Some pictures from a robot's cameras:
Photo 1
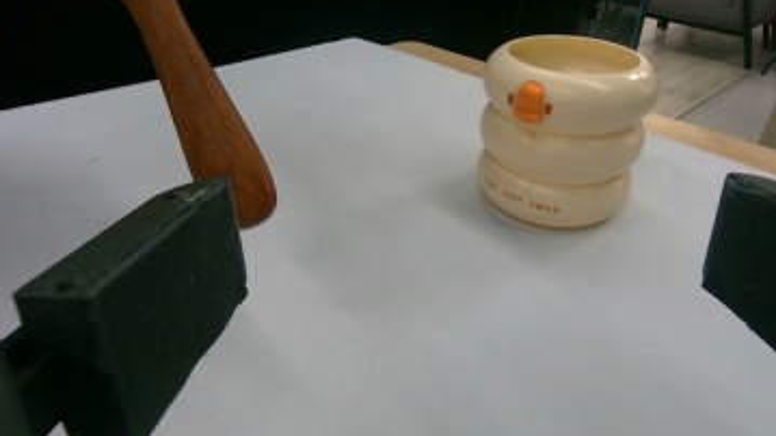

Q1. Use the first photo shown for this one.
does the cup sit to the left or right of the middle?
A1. right

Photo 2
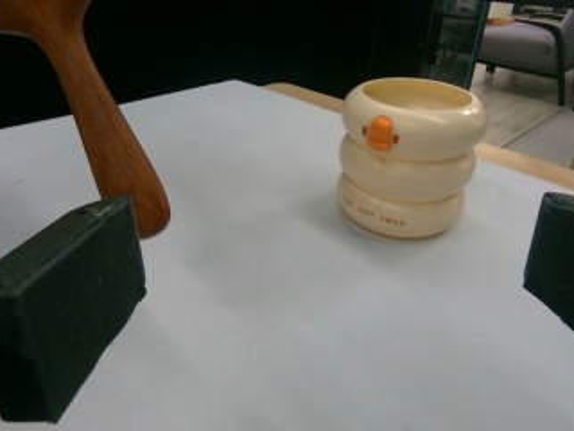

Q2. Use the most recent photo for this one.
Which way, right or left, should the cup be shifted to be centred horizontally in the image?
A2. left

